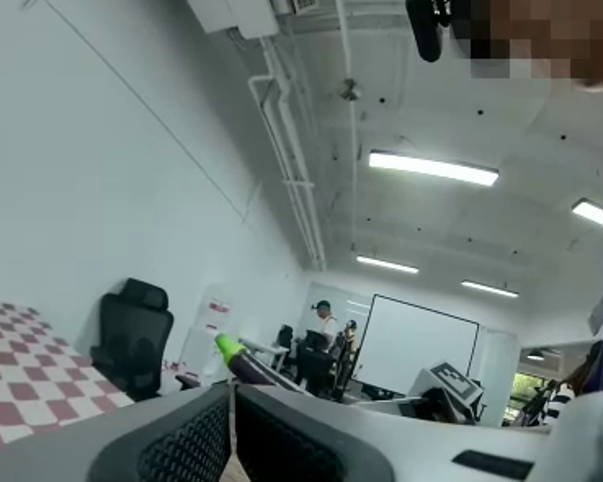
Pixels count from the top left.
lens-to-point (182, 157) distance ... 1.48 meters
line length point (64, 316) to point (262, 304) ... 2.51 meters
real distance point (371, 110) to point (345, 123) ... 0.34 meters
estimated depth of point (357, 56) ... 1.93 meters
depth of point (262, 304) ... 3.22 meters
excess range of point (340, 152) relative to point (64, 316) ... 2.20 meters
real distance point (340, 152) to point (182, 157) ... 2.09 meters
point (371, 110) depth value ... 2.39 meters
